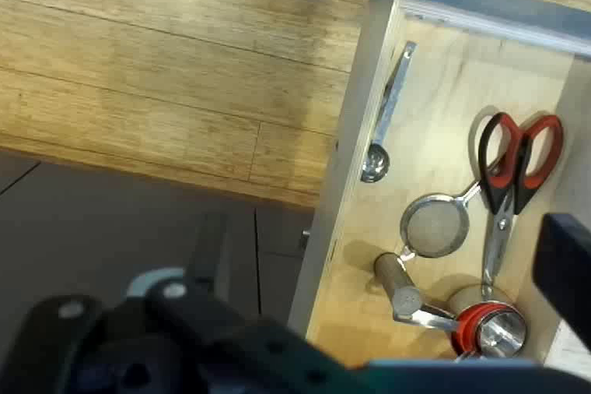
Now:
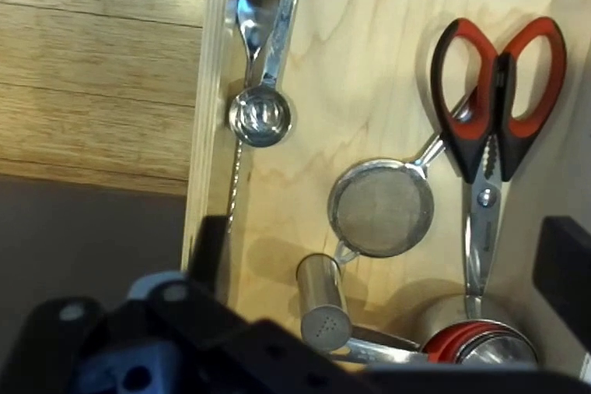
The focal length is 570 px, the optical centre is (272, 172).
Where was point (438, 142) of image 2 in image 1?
[477, 187]
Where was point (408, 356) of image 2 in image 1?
[449, 322]
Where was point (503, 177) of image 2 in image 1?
[515, 211]
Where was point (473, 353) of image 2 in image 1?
[487, 323]
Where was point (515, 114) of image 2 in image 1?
[527, 173]
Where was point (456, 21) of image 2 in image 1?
[499, 113]
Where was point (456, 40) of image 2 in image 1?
[498, 125]
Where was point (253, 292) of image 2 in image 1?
[343, 275]
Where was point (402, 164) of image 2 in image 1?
[452, 198]
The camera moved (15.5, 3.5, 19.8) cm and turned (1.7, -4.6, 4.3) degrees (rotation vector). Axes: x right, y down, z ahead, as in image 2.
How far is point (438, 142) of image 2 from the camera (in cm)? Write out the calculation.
In image 1: (477, 187)
Lens distortion: small
With the camera's turn undone = (477, 187) rotated by (-1.7, 4.6, -4.3) degrees = (532, 187)
Parallax in x = 532 - 438 = 94 px
Pixels from centre = 532 - 272 = 260 px
Depth = (focal length × move right - pixels from centre × move ahead) / parallax = (570 × 15.5 - 260 × 19.8) / 94 = (8835 - 5148) / 94 = 3687 / 94 = 39.2 cm
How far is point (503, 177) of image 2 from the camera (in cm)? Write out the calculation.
In image 1: (515, 211)
Lens distortion: small
With the camera's turn undone = (515, 211) rotated by (-1.7, 4.6, -4.3) degrees = (575, 209)
Parallax in x = 575 - 503 = 72 px
Pixels from centre = 575 - 272 = 303 px
Depth = (focal length × move right - pixels from centre × move ahead) / parallax = (570 × 15.5 - 303 × 19.8) / 72 = (8835 - 5999.4) / 72 = 2835.6 / 72 = 39.4 cm
